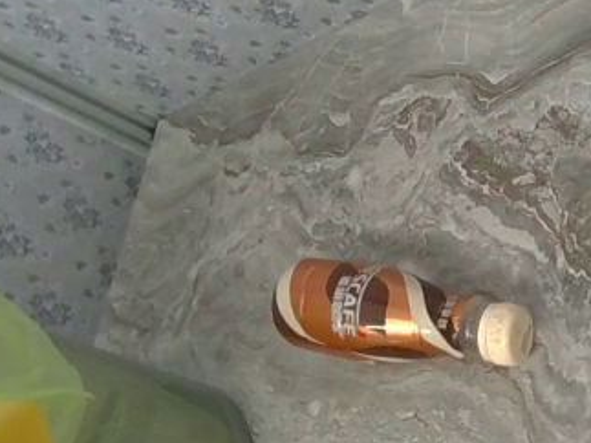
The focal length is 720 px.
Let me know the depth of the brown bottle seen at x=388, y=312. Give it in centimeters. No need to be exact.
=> Approx. 40cm.
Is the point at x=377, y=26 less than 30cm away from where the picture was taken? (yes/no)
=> No.
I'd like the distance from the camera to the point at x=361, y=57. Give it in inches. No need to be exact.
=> Approx. 24in.
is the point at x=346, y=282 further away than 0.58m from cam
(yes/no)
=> No.
